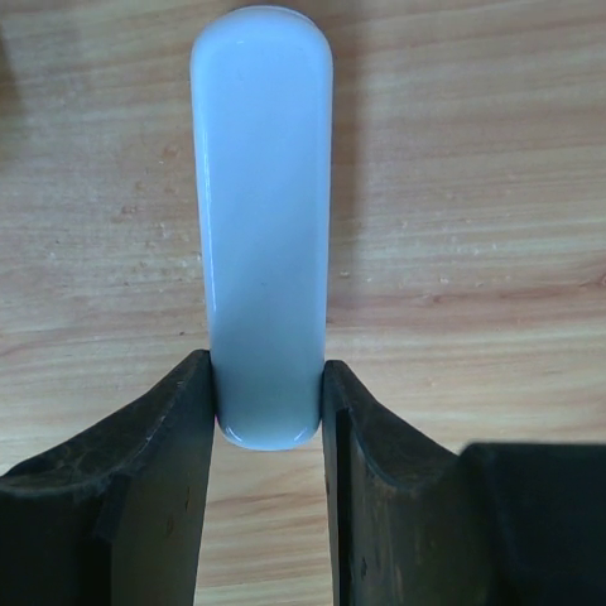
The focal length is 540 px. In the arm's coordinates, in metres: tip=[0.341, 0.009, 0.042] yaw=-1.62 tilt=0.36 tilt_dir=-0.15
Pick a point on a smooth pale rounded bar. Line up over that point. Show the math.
Smooth pale rounded bar: at (260, 56)
Where the gripper would land: (268, 365)
Error right in the image ~ 0.001 m
Error up in the image ~ 0.079 m
Image right, in the arm's axes = (cos(yaw), sin(yaw)) = (cos(-1.62), sin(-1.62)) = (-0.049, -0.999)
Image up, in the arm's axes = (-sin(yaw), cos(yaw)) = (0.999, -0.049)
Move = error right * image right + error up * image up = 0.001 * (-0.049, -0.999) + 0.079 * (0.999, -0.049) = (0.079, -0.005) m
Goal = tip + move = (0.341, 0.009) + (0.079, -0.005) = (0.420, 0.004) m
Distance to move = sqrt(0.079**2 + (-0.005)**2) = 0.079 m
Lined up to begin with (within 0.02 m)? 0.079 >= 0.02, so no
